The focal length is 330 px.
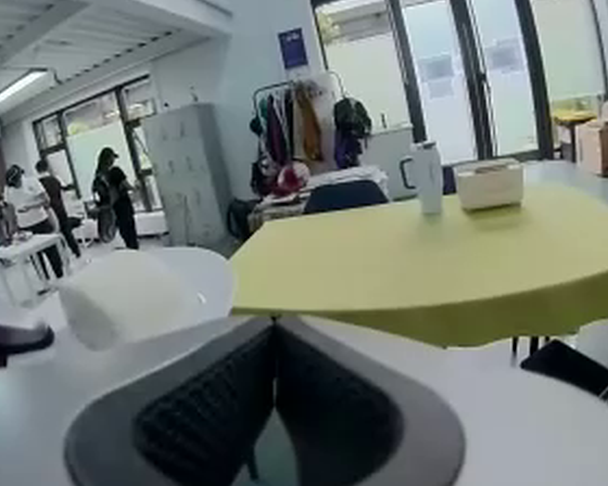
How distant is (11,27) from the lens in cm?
198.4

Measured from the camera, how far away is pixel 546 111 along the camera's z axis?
10.934 feet

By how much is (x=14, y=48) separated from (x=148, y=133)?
6.380 feet

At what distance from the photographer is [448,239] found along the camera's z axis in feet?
2.98

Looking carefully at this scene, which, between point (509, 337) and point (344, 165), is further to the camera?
point (344, 165)

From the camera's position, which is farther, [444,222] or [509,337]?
[444,222]

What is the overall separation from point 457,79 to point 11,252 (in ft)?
17.90

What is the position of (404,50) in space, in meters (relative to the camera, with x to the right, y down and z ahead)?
(1.264, -2.250, 3.431)

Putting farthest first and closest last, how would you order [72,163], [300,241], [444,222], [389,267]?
[72,163] → [300,241] → [444,222] → [389,267]

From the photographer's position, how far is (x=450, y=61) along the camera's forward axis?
11.125 feet

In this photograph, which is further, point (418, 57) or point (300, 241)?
point (418, 57)

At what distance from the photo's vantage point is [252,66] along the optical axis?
3650mm

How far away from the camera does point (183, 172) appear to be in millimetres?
3984

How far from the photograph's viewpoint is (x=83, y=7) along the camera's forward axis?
1851 millimetres

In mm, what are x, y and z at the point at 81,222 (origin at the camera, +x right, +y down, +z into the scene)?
(-3964, -213, 5206)

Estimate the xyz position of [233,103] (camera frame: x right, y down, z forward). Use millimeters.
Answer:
(-912, -1785, 3900)

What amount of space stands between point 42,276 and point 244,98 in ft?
11.88

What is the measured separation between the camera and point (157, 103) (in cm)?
413.2

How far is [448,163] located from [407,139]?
34.31 inches

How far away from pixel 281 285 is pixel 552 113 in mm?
4266

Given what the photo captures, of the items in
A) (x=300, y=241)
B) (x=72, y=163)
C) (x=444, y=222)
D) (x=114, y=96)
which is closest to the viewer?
(x=444, y=222)

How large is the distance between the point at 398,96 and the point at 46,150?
6347mm

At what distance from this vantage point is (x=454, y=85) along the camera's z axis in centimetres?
349.9
